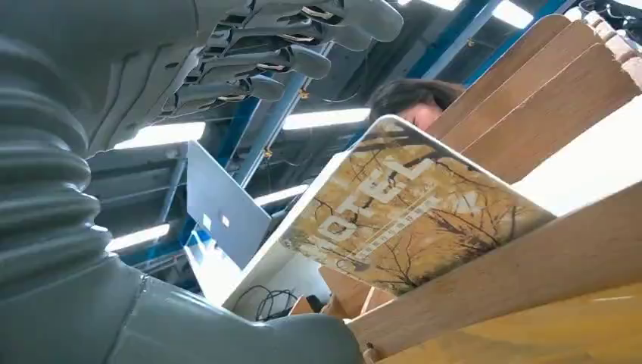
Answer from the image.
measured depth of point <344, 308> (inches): 9
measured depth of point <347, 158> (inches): 3
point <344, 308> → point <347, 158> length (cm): 18
